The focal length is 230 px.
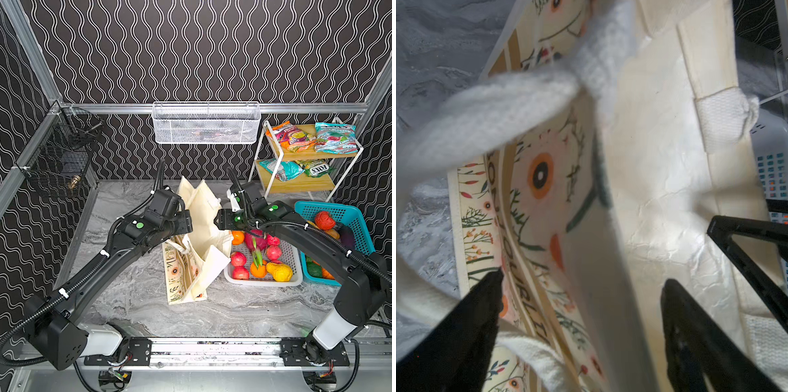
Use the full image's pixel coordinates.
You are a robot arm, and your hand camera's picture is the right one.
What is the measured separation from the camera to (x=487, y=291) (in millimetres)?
81

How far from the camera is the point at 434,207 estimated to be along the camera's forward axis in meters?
0.268

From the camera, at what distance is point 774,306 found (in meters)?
0.144

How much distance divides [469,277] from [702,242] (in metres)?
0.250

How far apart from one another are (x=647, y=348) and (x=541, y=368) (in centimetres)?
6.9

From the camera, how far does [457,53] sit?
0.281m

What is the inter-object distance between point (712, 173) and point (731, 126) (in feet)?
0.120

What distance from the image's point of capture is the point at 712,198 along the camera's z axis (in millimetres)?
189

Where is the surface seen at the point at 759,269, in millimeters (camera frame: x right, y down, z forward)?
(110, 45, 154)

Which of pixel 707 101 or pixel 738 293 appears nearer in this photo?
pixel 707 101

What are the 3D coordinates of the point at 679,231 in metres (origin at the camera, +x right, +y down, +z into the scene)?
(0.071, 0.026, 0.189)

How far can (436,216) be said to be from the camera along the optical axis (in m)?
0.268

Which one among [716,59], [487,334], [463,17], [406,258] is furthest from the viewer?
[463,17]

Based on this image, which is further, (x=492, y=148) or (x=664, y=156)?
(x=664, y=156)

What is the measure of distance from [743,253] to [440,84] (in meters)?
0.357

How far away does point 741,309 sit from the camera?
0.187m

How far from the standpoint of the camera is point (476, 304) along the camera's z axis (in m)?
0.076
